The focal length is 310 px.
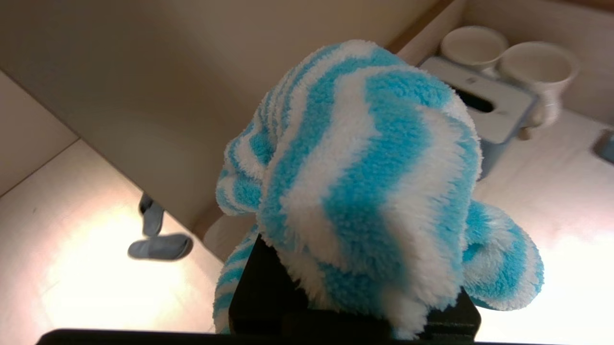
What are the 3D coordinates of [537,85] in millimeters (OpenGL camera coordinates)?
(296, 118, -399)

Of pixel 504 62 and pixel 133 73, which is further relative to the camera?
pixel 504 62

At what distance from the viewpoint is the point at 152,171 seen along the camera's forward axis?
0.23m

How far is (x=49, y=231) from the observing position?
0.51 meters

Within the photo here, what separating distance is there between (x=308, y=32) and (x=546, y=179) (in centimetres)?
38.8

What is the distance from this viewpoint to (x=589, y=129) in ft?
1.51

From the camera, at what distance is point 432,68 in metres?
0.44

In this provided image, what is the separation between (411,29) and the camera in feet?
1.34

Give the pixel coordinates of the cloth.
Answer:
(364, 168)

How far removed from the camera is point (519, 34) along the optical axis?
449 mm

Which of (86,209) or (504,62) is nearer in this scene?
(504,62)

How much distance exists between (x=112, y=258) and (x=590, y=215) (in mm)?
662

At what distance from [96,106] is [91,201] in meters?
0.43

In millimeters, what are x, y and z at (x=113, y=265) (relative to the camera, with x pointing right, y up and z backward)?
(-289, -131, -454)

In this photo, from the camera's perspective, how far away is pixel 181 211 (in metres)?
0.27

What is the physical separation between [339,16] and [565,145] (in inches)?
15.64

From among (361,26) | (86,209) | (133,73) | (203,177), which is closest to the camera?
(133,73)

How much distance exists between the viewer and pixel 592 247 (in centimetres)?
37.3
